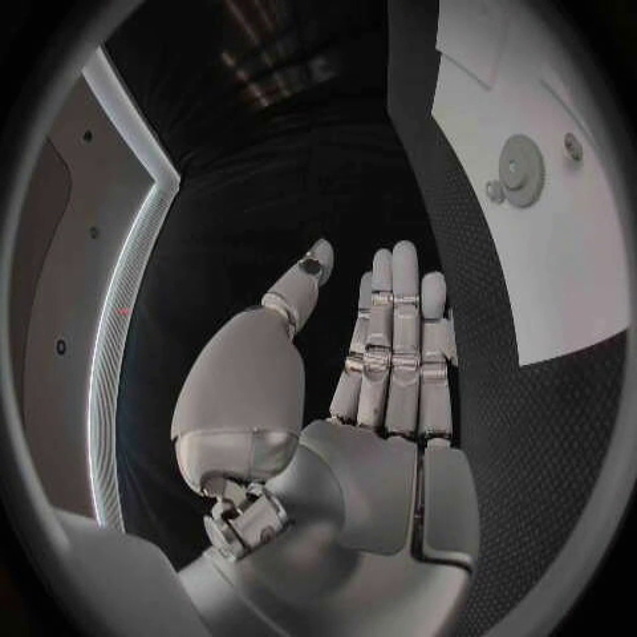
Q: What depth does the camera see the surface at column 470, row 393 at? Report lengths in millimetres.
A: approximately 225 mm
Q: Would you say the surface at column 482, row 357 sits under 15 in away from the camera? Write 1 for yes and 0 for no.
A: 1
